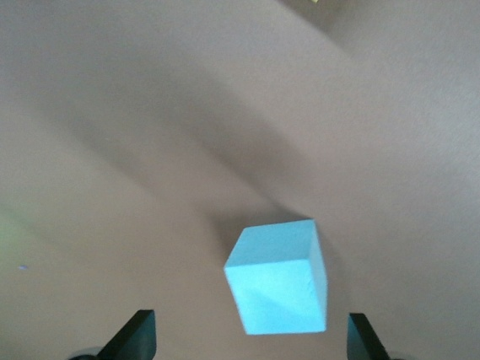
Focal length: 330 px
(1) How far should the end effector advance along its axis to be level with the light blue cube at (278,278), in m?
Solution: The light blue cube at (278,278) is 0.053 meters ahead.
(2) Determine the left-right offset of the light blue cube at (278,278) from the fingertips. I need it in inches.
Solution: It's 0.6 inches right.
